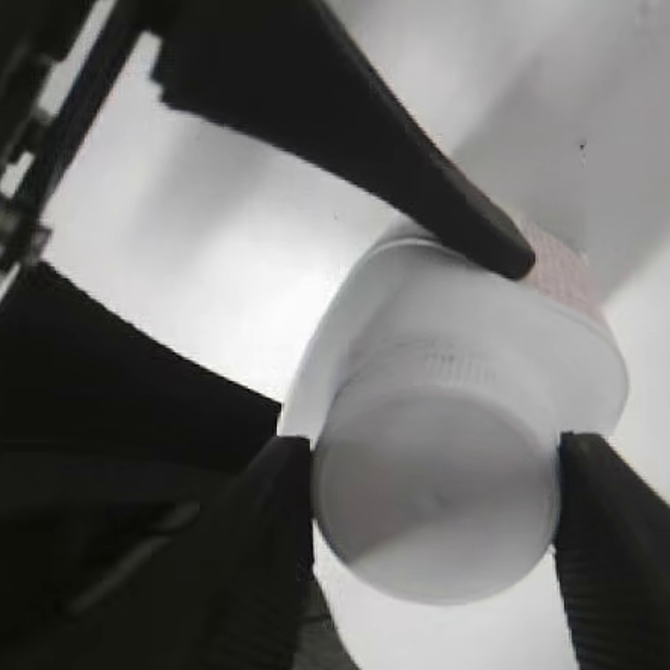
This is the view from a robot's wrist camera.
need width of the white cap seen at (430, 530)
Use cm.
3.6
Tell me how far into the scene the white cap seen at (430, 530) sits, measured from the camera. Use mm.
114
